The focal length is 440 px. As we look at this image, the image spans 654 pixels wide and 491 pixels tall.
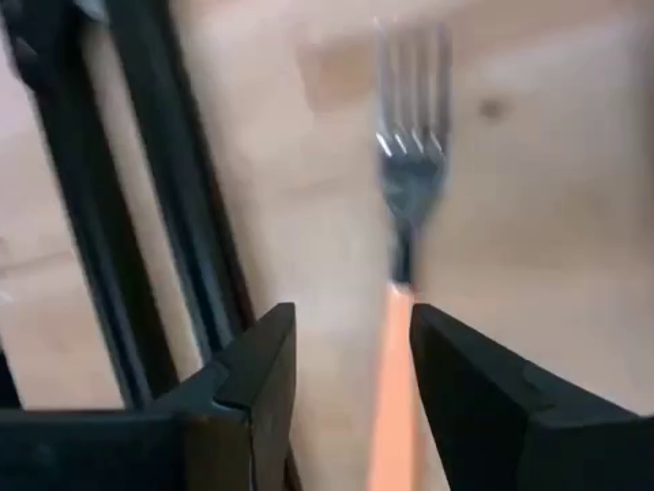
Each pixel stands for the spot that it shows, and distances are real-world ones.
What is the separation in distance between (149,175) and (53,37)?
0.080 metres

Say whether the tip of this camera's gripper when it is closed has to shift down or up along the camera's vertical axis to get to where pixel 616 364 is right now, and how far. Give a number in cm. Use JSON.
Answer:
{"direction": "down", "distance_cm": 2.2}

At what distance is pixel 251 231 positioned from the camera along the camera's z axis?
0.651 ft

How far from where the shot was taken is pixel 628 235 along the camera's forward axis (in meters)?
0.146

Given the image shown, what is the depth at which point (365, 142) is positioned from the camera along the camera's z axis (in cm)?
17.3

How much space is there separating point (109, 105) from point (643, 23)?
219mm

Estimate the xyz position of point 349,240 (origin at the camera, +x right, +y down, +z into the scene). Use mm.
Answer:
(9, -2, 182)

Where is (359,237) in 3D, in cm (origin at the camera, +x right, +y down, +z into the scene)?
(1.3, -0.3, 18.1)

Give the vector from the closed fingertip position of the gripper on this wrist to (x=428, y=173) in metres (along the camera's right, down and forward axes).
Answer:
(0.029, -0.047, 0.057)

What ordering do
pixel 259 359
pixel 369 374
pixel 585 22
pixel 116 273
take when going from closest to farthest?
pixel 259 359, pixel 585 22, pixel 369 374, pixel 116 273

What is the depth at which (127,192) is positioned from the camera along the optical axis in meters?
0.219

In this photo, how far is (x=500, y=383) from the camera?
0.067 metres

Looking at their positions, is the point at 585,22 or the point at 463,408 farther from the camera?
the point at 585,22

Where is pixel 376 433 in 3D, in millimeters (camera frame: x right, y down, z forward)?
(22, 82, 191)

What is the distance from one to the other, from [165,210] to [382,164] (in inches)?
3.90

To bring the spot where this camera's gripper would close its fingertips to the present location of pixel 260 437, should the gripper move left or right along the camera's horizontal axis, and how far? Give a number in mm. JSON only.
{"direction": "left", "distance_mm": 20}

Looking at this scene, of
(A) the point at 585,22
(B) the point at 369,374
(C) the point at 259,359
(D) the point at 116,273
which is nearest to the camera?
(C) the point at 259,359

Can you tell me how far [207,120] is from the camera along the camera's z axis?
0.198 metres

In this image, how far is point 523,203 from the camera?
0.156 m

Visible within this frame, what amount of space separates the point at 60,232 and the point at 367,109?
0.176m

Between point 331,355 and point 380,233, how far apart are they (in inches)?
2.31

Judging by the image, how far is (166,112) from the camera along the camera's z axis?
192 mm

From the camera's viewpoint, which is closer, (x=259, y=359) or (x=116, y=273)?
(x=259, y=359)

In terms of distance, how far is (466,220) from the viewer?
164 millimetres

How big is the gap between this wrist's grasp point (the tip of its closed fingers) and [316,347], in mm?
91

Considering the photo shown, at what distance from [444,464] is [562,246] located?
99 mm
